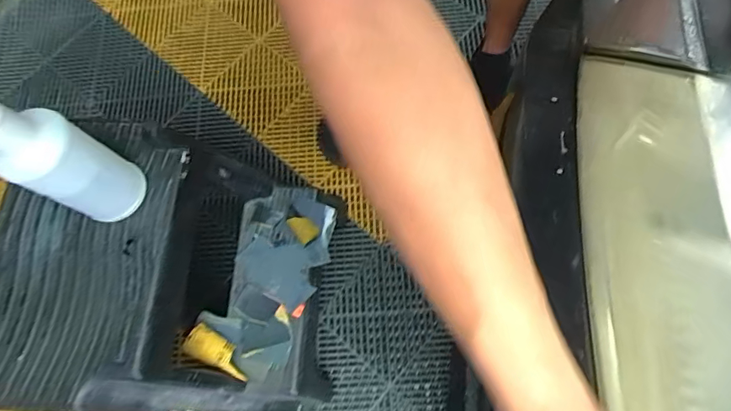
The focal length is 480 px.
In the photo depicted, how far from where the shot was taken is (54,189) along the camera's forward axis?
0.544 meters

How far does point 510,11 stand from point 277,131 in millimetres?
582

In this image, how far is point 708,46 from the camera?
0.320 metres

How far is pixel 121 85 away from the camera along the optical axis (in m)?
1.236

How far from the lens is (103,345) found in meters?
0.601

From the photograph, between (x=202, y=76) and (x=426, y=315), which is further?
(x=202, y=76)

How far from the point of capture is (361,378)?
0.936 metres

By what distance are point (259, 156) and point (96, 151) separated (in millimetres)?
570

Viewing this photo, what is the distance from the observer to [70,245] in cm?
65.3

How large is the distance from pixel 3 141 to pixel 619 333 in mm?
570

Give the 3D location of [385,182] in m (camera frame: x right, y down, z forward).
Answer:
(0.011, -0.012, 0.249)

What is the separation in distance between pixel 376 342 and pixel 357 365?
57 mm

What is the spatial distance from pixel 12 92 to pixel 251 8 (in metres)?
0.611

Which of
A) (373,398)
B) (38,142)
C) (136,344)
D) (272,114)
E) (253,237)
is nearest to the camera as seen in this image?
(38,142)

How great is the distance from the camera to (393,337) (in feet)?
3.154

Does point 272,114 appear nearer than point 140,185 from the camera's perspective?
No

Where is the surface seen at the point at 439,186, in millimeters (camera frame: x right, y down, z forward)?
(37, -10, 238)

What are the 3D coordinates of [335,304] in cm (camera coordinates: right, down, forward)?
(-6.1, 20.3, 99.4)

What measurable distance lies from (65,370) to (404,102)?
0.579 meters

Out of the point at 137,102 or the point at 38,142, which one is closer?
the point at 38,142

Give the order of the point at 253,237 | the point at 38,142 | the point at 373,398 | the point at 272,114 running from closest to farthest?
the point at 38,142, the point at 253,237, the point at 373,398, the point at 272,114

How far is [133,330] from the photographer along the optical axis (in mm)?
599

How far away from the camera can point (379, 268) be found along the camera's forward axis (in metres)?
1.013
